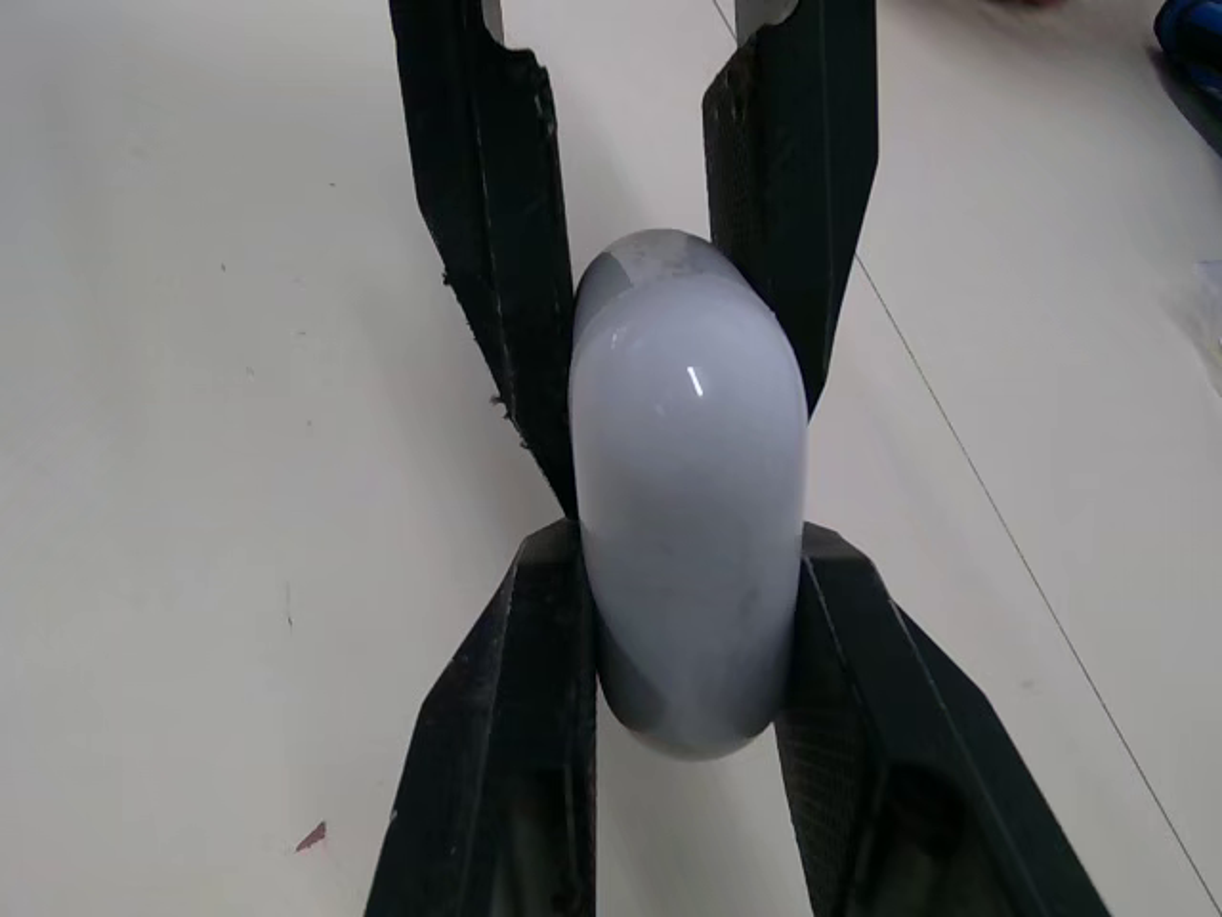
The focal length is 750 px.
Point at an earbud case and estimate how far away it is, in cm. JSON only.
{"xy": [688, 554], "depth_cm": 6.5}
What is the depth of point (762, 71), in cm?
7.7
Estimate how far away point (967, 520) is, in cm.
25.2
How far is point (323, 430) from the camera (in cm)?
19.5
